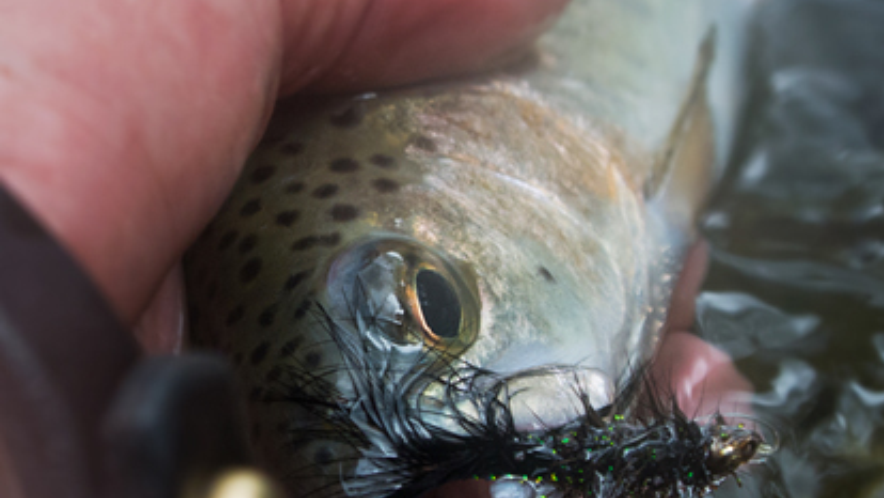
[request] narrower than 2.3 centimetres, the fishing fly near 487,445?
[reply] yep
